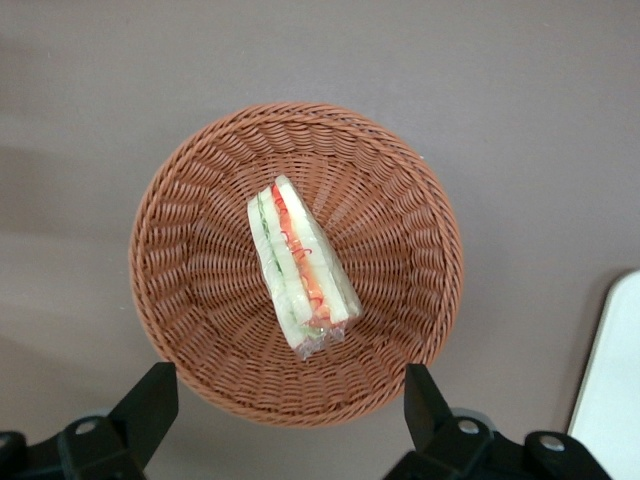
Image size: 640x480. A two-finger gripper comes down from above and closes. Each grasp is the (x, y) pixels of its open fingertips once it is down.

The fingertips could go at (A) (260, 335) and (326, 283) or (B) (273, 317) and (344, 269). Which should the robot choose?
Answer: B

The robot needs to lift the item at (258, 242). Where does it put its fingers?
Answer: [[268, 318], [349, 260]]

